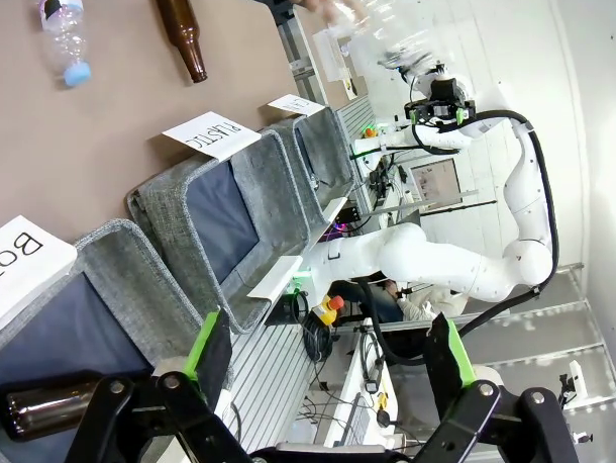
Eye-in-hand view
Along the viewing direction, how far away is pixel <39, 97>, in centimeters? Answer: ~30.8 cm
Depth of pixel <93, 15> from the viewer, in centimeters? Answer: ~37.0 cm
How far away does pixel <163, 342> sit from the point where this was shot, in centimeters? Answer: ~40.0 cm
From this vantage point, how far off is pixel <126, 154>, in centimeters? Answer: ~42.3 cm
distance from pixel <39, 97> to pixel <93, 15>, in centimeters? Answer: ~15.5 cm
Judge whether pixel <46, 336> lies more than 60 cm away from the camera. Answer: no
